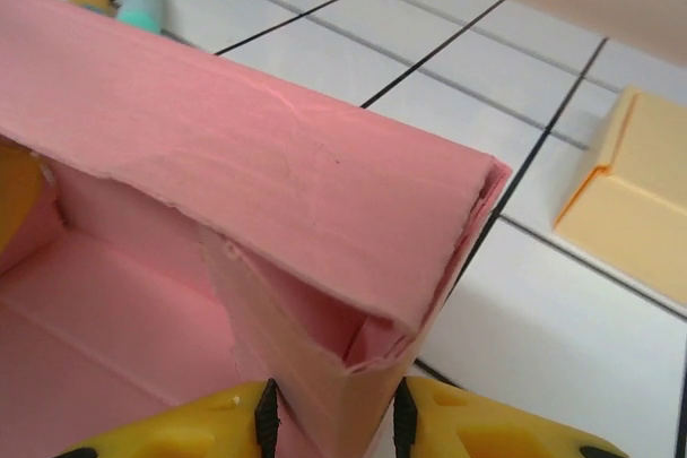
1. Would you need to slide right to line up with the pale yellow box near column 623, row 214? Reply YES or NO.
YES
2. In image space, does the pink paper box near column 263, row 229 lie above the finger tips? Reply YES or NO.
YES
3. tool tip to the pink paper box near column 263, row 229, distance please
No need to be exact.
About 5 cm
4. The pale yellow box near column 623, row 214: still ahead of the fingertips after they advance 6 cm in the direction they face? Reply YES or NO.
YES
